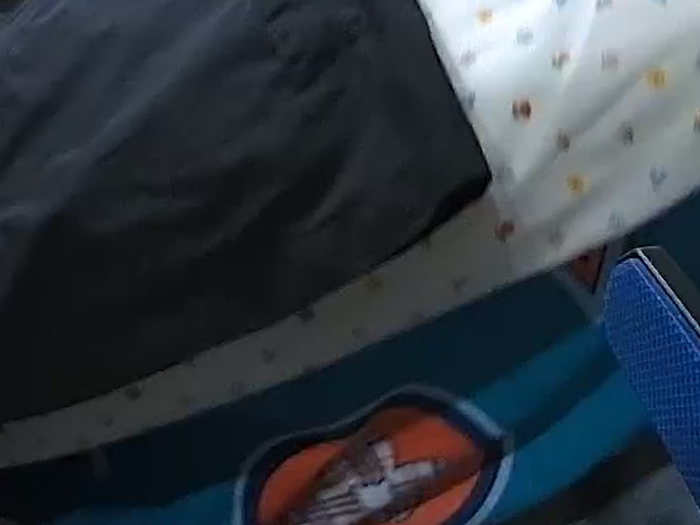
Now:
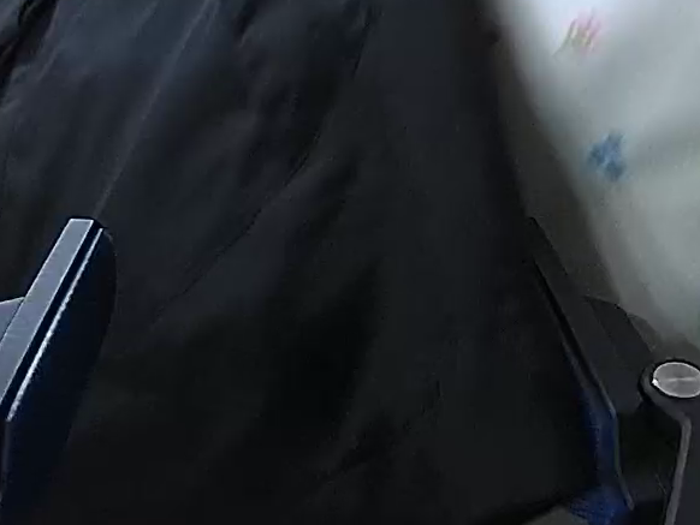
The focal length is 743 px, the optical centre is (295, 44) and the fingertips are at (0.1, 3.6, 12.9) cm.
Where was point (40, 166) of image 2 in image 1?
[48, 80]
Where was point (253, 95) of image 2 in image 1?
[282, 53]
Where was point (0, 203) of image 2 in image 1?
out of view
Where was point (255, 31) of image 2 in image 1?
[284, 21]
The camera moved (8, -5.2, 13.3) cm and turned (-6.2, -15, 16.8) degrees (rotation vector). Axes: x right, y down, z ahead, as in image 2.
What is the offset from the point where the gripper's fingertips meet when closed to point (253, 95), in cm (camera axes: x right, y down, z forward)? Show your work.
Same point in image 1: (282, 53)
Lens distortion: small
Corrected for the turn = (282, 53) rotated by (6.2, 15, -16.8) degrees = (469, -54)
Shift in x = 469 - 253 = 216 px
Pixels from centre = 469 - 295 = 174 px
Depth = (focal length * move right - pixels from centre * move ahead) / shift = (743 * 8 - 174 * 13.3) / 216 = (5944 - 2314.2) / 216 = 3629.8 / 216 = 16.8 cm
Right of the camera = (x - centre x) * depth / focal length = (253 - 295) * 16.8 / 743 = -0.9 cm
Down from the camera = (y - centre y) * depth / focal length = (95 - 44) * 16.8 / 743 = 1.2 cm
From the fingertips = (right, down, depth) - fingertips = (-0.9, 1.2, 16.8) - (0.1, 3.6, 12.9) = (-1.0, -2.4, 3.9) cm
Would the fingertips close on that exact spot? no
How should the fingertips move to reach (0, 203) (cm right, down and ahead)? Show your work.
Same point in image 1: out of view, so can't triangulate
Estimated depth: about 29.8 cm
Right of the camera: about -12.8 cm
Down from the camera: about 6.9 cm
From the fingertips = (right, down, depth) - fingertips = (-12.8, 6.9, 29.8) - (0.1, 3.6, 12.9) = (-12.9, 3.3, 16.9) cm
Would the fingertips close on that exact spot? no
